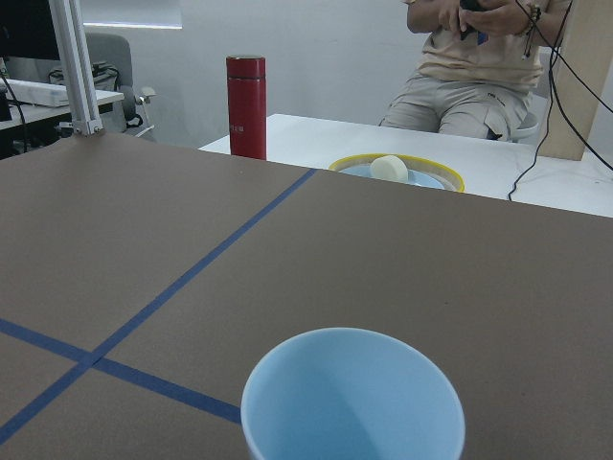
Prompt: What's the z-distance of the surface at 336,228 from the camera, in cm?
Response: 46.0

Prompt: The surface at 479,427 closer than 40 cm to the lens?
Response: Yes

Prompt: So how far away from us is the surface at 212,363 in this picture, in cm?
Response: 28.8

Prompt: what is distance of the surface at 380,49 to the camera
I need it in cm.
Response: 231.2

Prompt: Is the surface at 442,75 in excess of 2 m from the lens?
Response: No

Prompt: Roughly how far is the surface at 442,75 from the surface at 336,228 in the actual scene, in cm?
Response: 111.8

